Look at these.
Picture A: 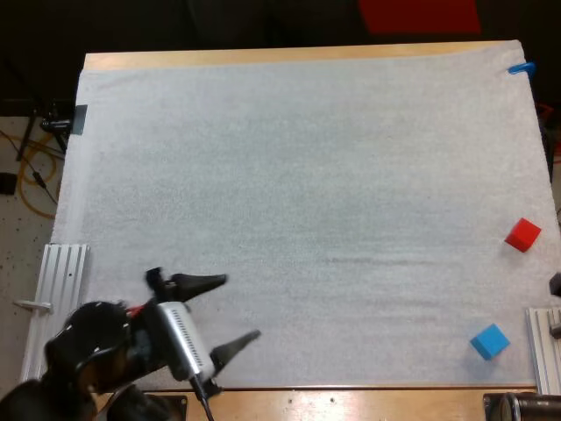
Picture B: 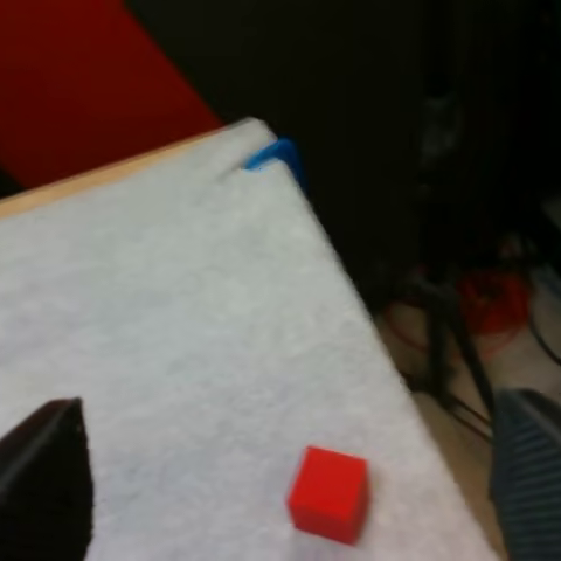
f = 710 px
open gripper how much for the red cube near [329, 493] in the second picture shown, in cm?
around 5cm

